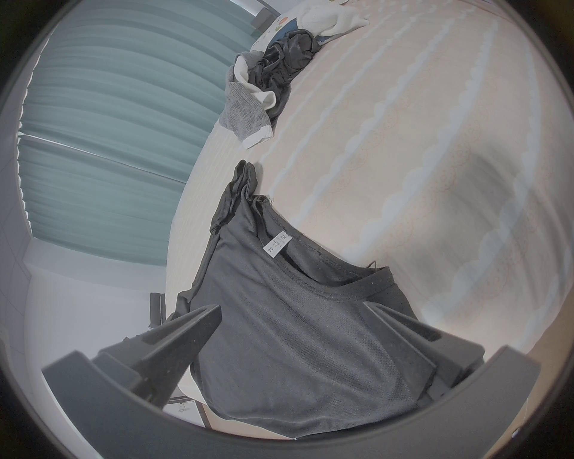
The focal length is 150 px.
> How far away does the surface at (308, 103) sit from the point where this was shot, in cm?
approx. 21.6 cm
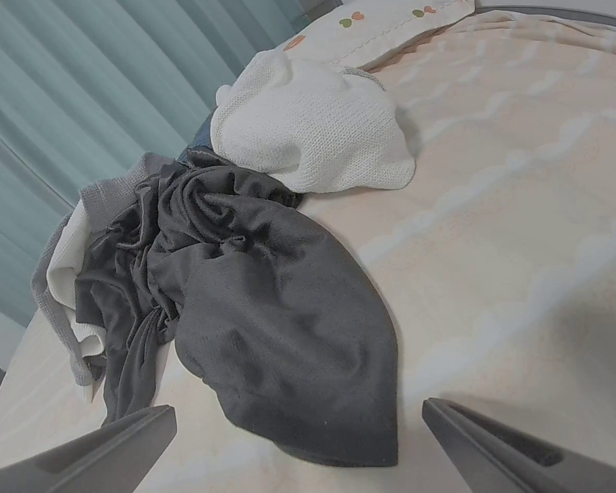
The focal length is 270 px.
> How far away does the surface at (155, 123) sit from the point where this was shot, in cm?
approx. 119.7 cm
